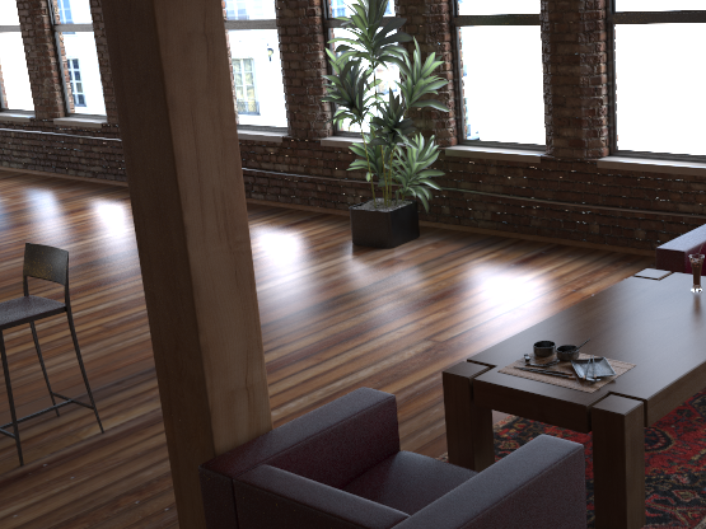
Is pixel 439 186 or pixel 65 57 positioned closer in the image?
pixel 439 186

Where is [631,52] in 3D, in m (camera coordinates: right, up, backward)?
(2.02, 1.53, -8.06)

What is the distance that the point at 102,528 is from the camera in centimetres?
492

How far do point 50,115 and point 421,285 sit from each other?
699cm

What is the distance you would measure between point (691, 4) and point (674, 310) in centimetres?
324

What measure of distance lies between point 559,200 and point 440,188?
3.36 feet

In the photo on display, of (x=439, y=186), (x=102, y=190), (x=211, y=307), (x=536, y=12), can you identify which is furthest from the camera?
(x=102, y=190)

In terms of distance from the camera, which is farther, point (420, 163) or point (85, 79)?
point (85, 79)

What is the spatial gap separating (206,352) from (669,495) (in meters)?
2.04

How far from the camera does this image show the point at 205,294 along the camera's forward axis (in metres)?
4.02

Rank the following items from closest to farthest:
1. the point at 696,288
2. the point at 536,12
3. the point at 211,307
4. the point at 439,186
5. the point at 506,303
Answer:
the point at 211,307, the point at 696,288, the point at 506,303, the point at 536,12, the point at 439,186

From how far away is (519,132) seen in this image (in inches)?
352

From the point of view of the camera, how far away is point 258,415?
4.28m

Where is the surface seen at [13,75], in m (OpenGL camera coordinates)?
(-4.10, 2.29, -14.02)

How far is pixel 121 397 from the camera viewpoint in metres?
6.41

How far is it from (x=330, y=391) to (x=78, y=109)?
8039 millimetres

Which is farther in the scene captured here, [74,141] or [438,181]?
[74,141]

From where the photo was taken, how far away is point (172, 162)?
12.7ft

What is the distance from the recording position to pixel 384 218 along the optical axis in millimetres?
8950

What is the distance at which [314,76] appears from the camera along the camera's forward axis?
10.2 metres

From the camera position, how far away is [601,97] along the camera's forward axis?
8.23 m

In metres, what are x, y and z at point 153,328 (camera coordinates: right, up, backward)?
(-0.73, -0.24, -4.21)

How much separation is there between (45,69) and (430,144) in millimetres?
5972
